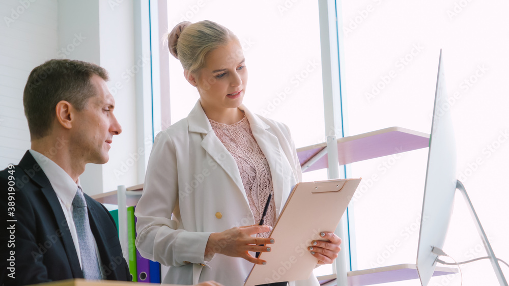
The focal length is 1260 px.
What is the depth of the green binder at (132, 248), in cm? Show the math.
Edge pixels: (130, 206), (133, 281)
Physical span ≈ 20.6 cm
Apparent span = √((133 − 130)² + (281 − 206)²) = 75 px
Depth = focal length × physical span ÷ apparent span = 1260 × 20.6 ÷ 75 = 346.1 cm
